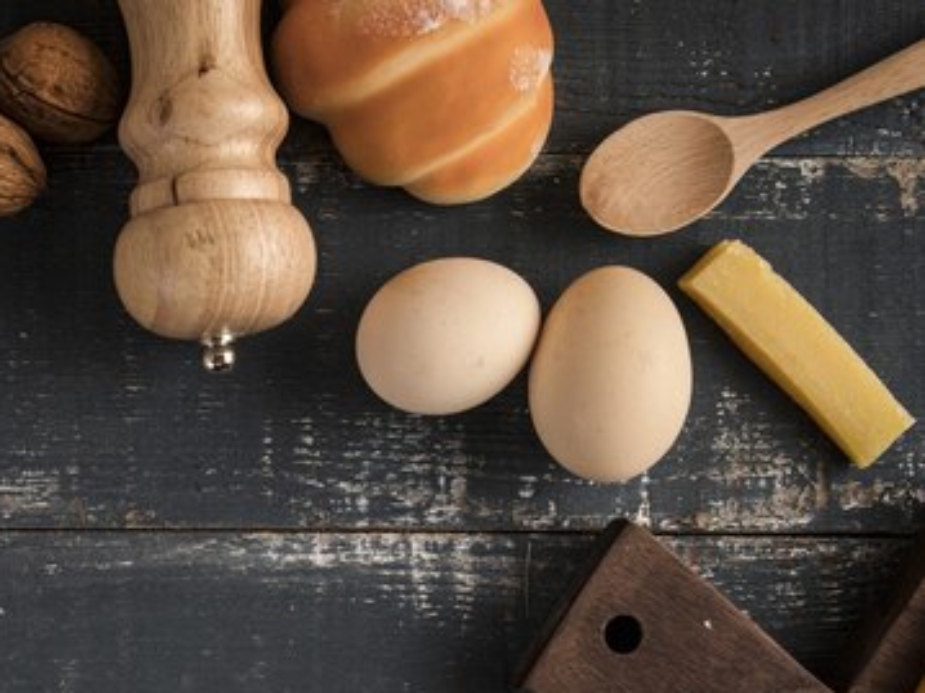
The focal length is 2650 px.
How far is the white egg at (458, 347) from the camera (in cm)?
75.1
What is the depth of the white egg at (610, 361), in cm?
74.8
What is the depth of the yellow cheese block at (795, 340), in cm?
77.6
